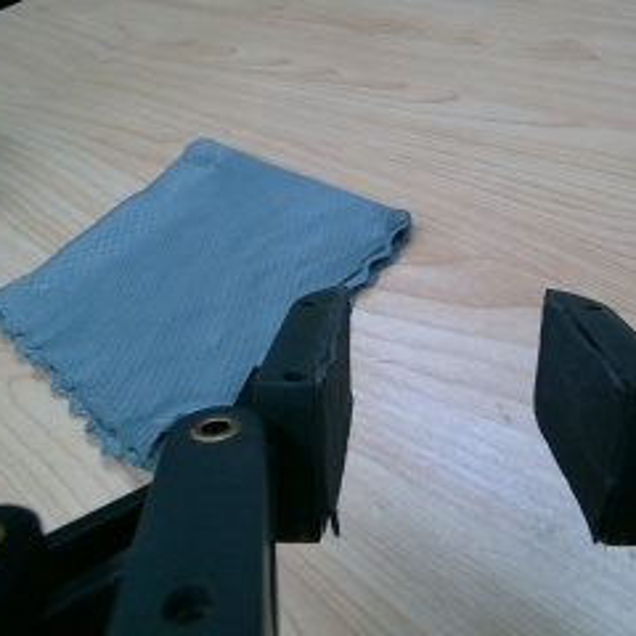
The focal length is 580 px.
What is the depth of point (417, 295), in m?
0.199
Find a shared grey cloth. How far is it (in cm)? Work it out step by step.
Position in the image: (144, 314)
Opposite edges: (59, 392), (312, 177)
Apparent span = sqrt((312 - 59)^2 + (392 - 177)^2) = 332 px
True span: about 12.5 cm
Depth = focal length * true span / apparent span = 580 * 12.5 / 332 = 21.8 cm
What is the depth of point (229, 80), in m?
0.338
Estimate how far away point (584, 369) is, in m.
0.079
